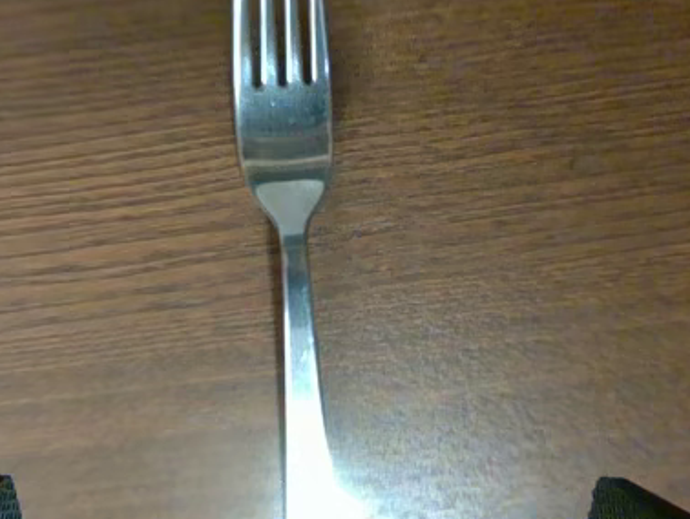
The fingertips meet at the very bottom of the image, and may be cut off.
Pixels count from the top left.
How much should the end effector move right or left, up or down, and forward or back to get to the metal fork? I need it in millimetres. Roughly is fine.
5 millimetres to the left, 50 millimetres up, 89 millimetres forward.
